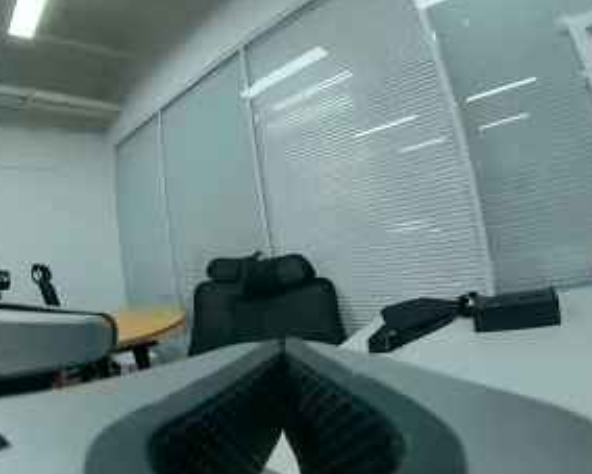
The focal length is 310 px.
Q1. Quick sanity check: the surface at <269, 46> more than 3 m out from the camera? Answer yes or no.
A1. No

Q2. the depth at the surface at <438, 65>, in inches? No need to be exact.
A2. Approximately 43 in

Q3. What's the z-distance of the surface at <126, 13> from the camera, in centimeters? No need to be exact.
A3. Approximately 241 cm

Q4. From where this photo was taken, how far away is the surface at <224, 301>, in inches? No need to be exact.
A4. Approximately 59 in

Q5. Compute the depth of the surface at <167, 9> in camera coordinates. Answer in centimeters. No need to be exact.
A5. Approximately 226 cm

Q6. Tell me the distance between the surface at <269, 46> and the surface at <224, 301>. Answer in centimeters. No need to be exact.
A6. Approximately 143 cm

